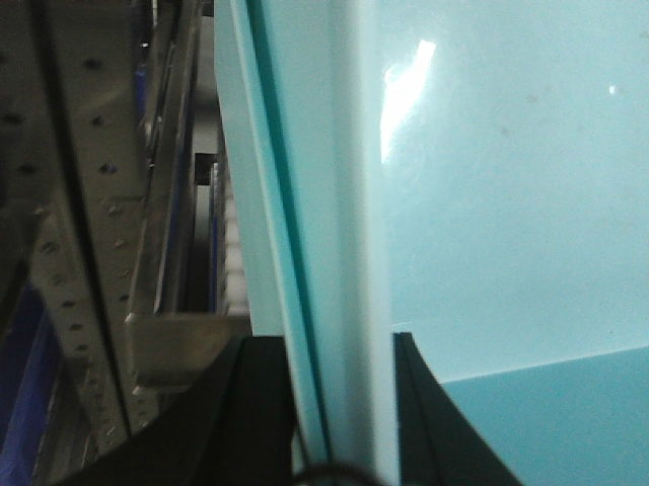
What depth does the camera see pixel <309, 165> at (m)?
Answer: 0.096
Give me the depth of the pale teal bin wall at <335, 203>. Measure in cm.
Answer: 8.3
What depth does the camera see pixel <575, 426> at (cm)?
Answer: 20.1
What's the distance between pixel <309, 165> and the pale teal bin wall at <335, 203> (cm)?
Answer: 1.6
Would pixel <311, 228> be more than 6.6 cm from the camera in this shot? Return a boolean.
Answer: True
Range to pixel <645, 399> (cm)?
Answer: 22.3
